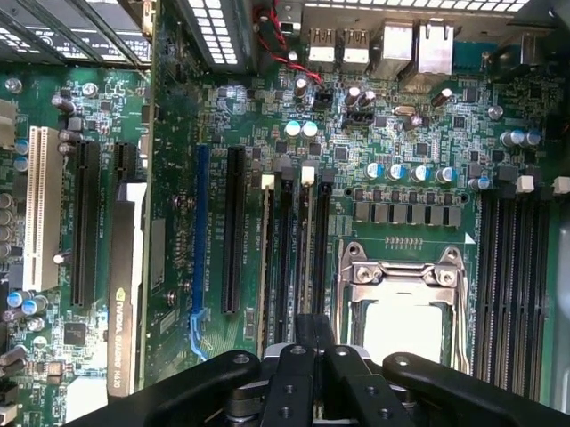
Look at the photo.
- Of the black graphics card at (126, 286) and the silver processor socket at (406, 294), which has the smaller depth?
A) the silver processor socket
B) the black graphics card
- B
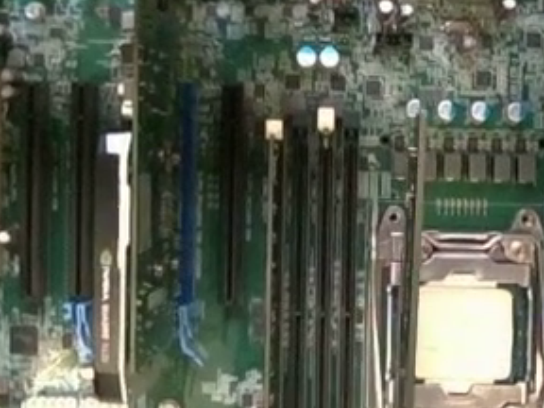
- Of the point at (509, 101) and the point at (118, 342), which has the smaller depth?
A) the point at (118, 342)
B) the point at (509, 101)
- A
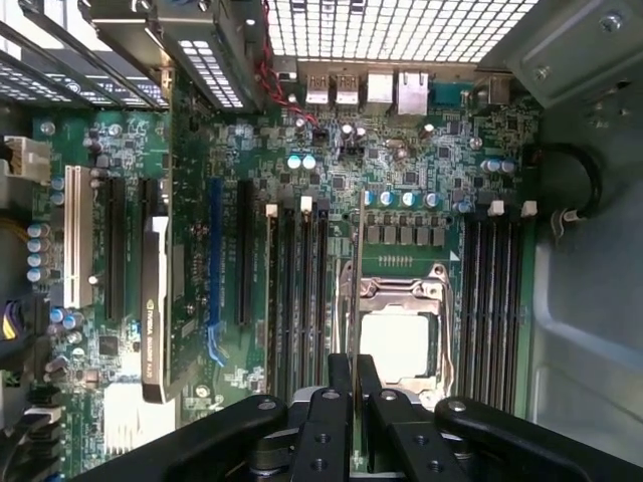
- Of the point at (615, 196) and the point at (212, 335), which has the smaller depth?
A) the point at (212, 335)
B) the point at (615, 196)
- B
